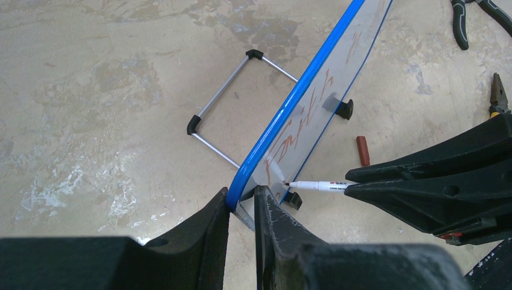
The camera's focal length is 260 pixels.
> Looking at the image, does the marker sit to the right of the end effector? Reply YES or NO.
YES
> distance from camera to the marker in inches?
About 9.3 inches.
